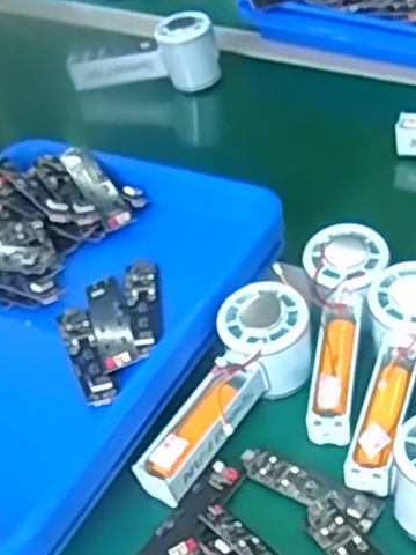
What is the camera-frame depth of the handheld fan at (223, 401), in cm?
50.2
